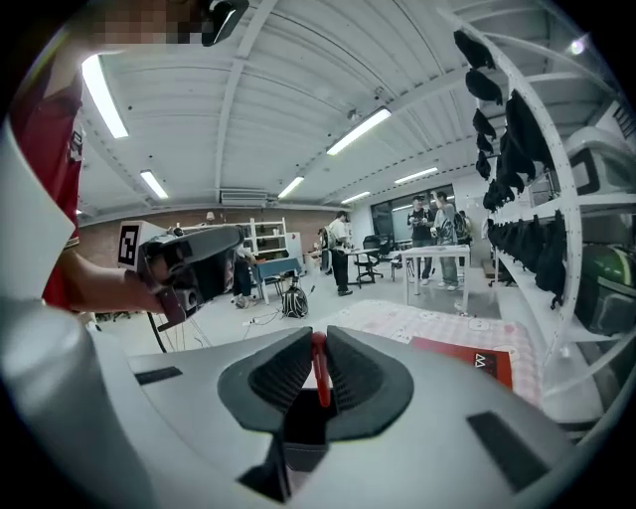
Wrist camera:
Operator: Looking at this photo, what's the depth of the spot at (437, 254) in m? Digits only.
Robot: 1.42
Operator: distance camera the spot at (420, 239)
In m, please. Digits only.
Robot: 2.55
Operator: What depth would a depth sensor at the camera report for the spot at (332, 125) in m? Digits only.
Robot: 2.08
Operator: Looking at this photo, is the spot at (221, 311) farther from the camera than the spot at (259, 198)? (Y/N)
Robot: N
